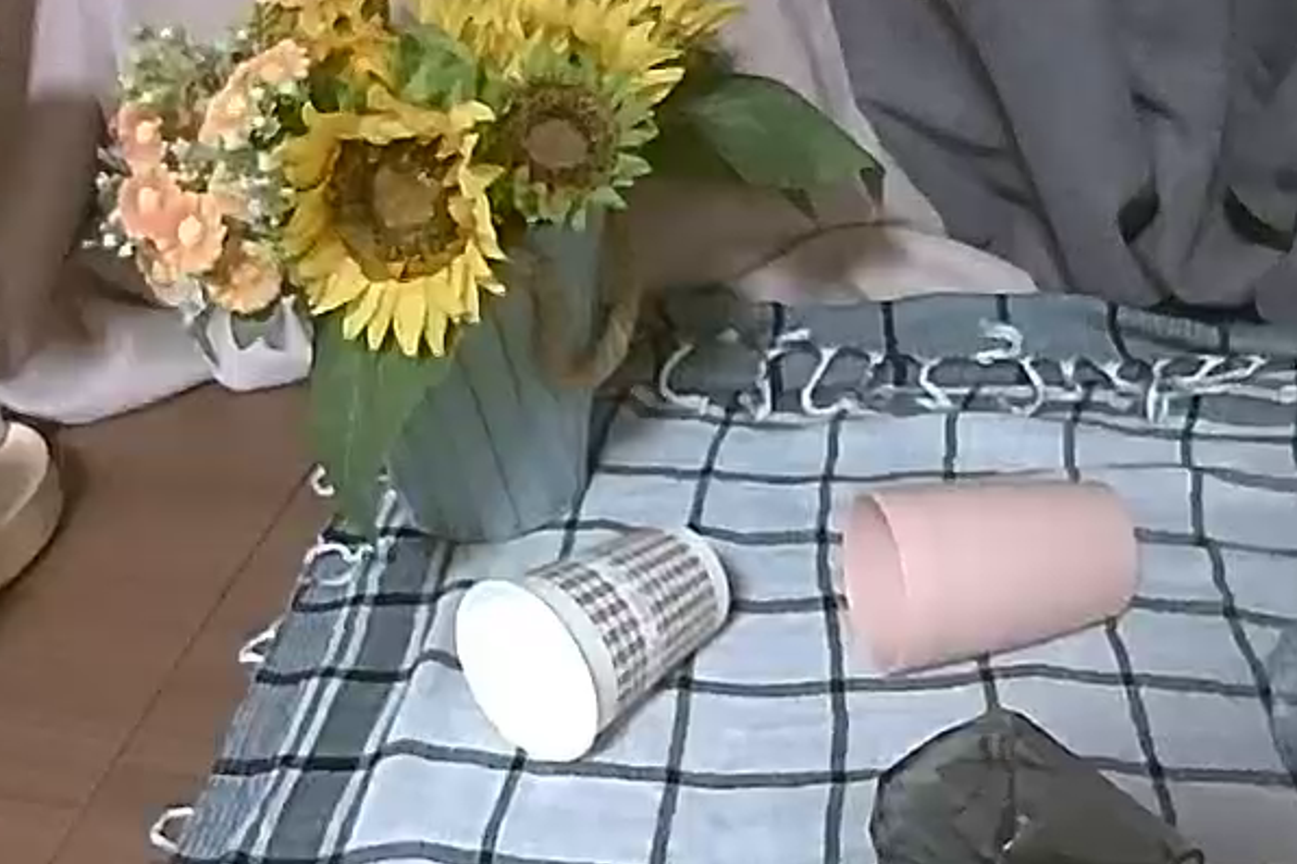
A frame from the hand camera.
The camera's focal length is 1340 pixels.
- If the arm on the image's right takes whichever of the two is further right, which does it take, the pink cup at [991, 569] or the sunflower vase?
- the pink cup
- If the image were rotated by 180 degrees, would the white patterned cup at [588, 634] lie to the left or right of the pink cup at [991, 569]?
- right
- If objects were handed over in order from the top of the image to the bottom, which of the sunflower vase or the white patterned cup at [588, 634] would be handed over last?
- the white patterned cup
